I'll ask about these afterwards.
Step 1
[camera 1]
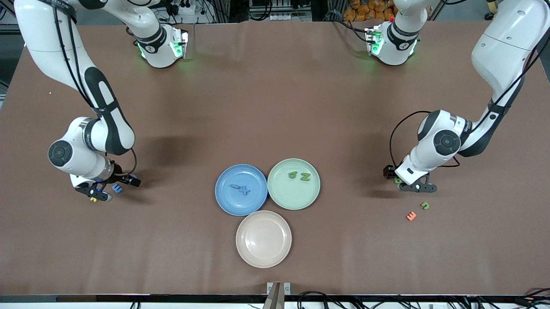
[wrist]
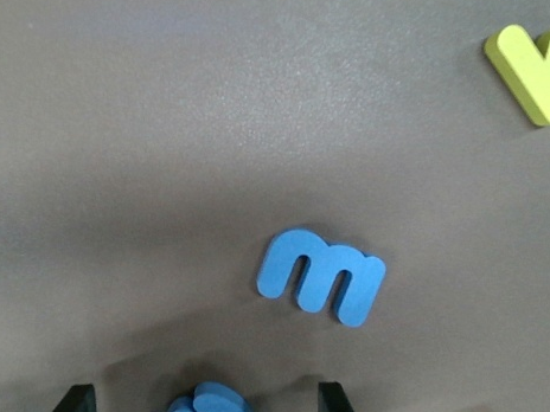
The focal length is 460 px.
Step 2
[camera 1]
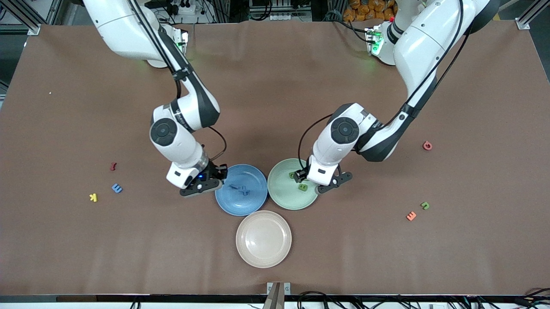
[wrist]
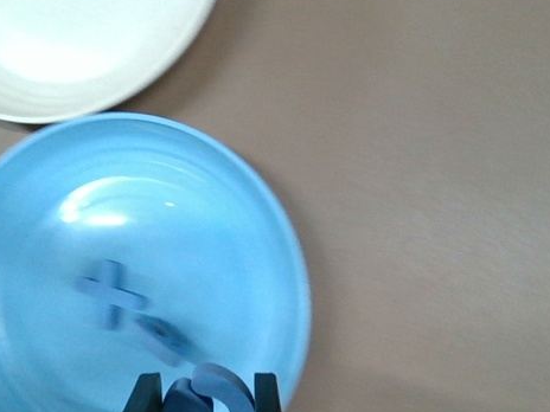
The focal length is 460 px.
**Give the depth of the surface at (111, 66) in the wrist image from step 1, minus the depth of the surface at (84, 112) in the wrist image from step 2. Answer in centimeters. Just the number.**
-10.2

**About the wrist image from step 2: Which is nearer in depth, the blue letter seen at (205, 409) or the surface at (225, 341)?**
blue letter seen at (205, 409)

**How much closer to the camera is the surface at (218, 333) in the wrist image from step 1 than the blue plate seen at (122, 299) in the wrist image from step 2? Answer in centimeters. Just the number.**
9.5

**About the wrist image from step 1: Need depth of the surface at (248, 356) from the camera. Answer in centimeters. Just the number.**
15.1

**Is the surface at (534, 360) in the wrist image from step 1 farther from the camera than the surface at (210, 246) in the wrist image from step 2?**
no

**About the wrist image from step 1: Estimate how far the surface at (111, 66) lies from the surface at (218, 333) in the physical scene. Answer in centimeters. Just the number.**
9.1

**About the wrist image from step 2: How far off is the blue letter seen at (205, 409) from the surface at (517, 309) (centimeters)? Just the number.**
17.9

